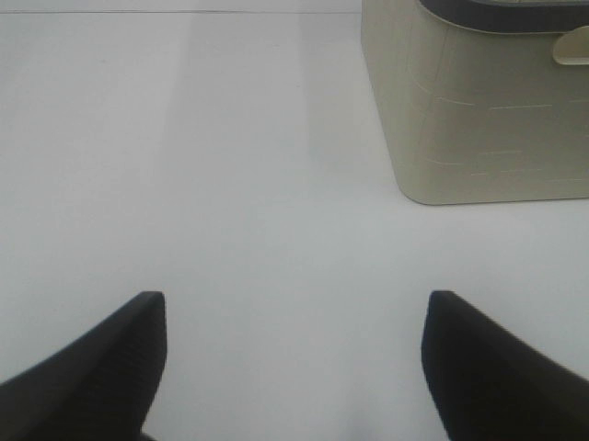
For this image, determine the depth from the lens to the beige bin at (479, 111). approx. 34.5 centimeters
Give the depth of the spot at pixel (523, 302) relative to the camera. approx. 38.1 centimeters
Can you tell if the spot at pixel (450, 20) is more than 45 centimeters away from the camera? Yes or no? no
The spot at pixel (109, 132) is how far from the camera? approx. 50.6 centimeters
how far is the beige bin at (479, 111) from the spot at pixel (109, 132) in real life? approx. 37.7 centimeters
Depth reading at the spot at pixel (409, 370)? approx. 34.6 centimeters
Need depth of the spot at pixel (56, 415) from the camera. approx. 6.7 centimeters
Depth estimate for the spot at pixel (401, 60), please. approx. 39.5 centimeters
